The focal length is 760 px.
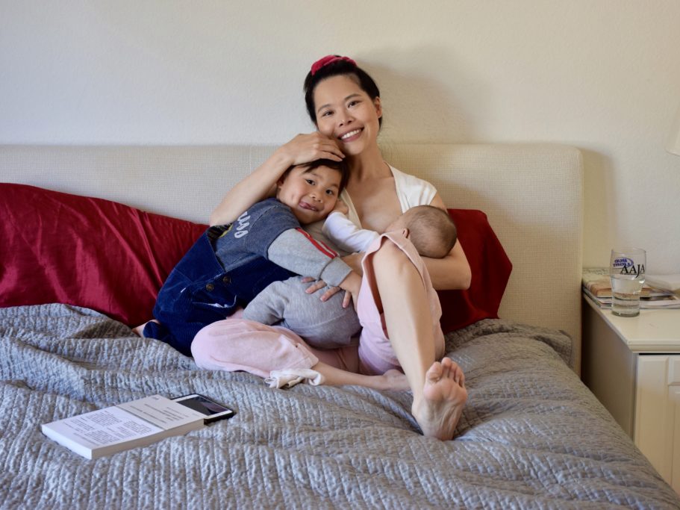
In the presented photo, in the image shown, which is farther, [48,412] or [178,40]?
[178,40]

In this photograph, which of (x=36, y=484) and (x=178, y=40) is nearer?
(x=36, y=484)

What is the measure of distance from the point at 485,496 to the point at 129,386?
0.84 meters

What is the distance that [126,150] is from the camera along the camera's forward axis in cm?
233

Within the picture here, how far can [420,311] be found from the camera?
1.60 m

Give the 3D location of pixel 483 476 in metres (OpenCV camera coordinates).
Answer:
(0.24, 0.37, 1.27)

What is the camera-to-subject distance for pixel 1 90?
7.86ft

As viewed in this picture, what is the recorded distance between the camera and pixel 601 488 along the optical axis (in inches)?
48.8

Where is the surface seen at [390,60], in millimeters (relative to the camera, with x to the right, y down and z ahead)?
(156, -607, 2364)

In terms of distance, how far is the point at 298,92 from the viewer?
2388 mm

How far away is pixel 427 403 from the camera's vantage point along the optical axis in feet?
4.61

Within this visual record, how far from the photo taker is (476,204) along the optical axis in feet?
7.64

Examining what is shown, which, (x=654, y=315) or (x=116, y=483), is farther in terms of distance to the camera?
(x=654, y=315)

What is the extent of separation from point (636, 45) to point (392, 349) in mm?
1320

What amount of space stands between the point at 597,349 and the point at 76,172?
65.6 inches

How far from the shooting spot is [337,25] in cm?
234

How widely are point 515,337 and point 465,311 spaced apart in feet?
0.51

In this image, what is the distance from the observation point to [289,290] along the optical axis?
1.88 m

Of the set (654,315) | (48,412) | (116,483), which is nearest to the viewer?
(116,483)

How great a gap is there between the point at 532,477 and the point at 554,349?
864mm

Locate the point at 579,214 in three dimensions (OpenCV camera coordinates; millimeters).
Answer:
(735, -124, 2322)

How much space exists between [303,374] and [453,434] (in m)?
0.38

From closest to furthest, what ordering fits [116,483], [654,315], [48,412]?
[116,483], [48,412], [654,315]
